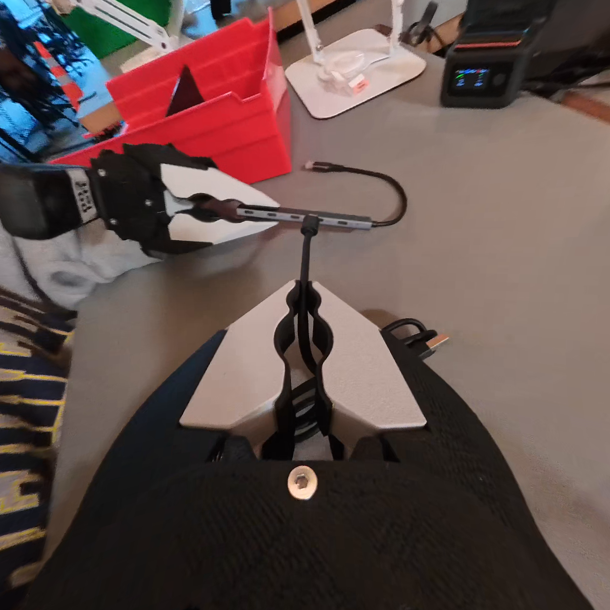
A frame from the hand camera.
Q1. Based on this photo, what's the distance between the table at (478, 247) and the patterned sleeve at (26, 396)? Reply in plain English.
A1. That's roughly 42.3 centimeters.

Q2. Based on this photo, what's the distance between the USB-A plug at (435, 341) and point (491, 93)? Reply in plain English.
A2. That's roughly 28.8 centimeters.

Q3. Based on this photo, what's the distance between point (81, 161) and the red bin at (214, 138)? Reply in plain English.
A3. That's roughly 16.2 centimeters.

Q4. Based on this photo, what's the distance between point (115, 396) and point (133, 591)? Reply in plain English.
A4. That's roughly 26.3 centimeters.

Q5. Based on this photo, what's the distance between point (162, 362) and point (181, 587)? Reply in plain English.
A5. That's roughly 24.2 centimeters.

